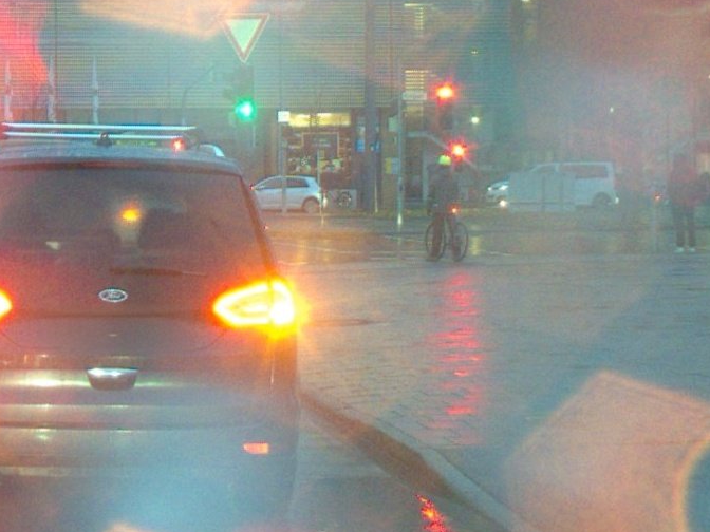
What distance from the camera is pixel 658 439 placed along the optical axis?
33.9 feet

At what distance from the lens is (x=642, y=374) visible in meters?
12.9

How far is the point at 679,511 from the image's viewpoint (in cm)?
846

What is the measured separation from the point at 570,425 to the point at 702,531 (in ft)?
8.37

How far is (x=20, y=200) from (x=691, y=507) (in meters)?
3.64

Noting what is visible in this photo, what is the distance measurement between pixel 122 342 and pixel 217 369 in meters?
0.41

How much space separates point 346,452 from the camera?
7.35 metres

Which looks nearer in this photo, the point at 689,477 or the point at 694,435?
the point at 689,477

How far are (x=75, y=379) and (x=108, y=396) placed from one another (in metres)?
0.15

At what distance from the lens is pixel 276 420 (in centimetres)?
726

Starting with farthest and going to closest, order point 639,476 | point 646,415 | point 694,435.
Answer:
point 646,415 → point 694,435 → point 639,476

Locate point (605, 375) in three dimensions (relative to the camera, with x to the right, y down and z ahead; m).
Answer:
(1.81, 0.75, 12.87)

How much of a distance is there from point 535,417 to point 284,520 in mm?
3827

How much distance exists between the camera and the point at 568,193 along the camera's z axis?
63.7 meters

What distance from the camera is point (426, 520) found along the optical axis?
7224 millimetres

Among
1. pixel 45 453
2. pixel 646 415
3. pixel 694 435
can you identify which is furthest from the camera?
pixel 646 415

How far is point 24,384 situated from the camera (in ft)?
23.0

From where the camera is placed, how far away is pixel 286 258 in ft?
23.8

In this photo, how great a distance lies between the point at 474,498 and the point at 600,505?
0.65 m

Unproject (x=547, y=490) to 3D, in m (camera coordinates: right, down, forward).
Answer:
(0.96, 1.07, 8.89)

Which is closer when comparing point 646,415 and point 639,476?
point 639,476

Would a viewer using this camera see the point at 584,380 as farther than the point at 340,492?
Yes

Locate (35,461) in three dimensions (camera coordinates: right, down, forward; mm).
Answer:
(-1327, 780, 7046)
